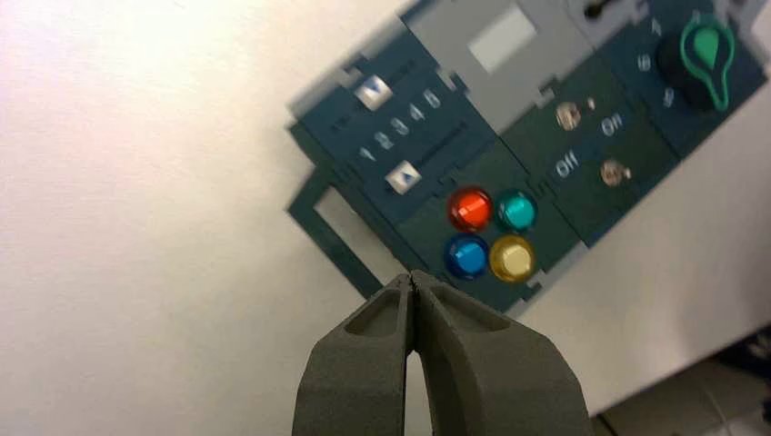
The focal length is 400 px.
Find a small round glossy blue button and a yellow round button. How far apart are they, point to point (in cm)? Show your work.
Small round glossy blue button: at (464, 256), depth: about 27.1 cm
Yellow round button: at (512, 256), depth: about 27.7 cm
Difference in the image plane: about 3.5 cm
Depth difference = 27.7 - 27.1 = 0.6 cm
Straight-line distance = sqrt(difference in the image plane^2 + depth difference^2) = sqrt(3.5^2 + 0.6^2) = 3.6 cm
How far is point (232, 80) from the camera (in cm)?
32.4
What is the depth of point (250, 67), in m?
0.325
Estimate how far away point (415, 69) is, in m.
0.273
